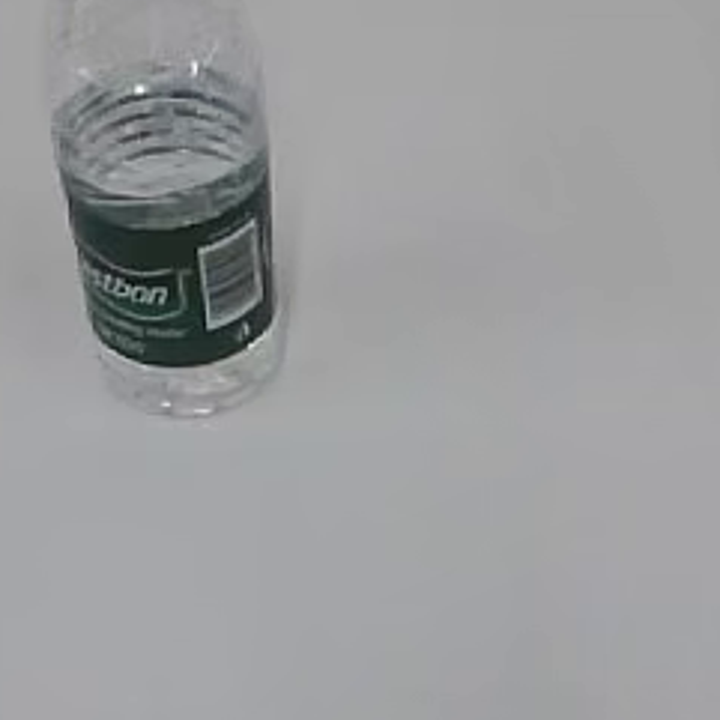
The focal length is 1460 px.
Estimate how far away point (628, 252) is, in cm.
51.2
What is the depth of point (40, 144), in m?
0.543
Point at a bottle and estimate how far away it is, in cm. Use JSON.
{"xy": [156, 97], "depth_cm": 38.1}
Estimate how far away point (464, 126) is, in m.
0.556
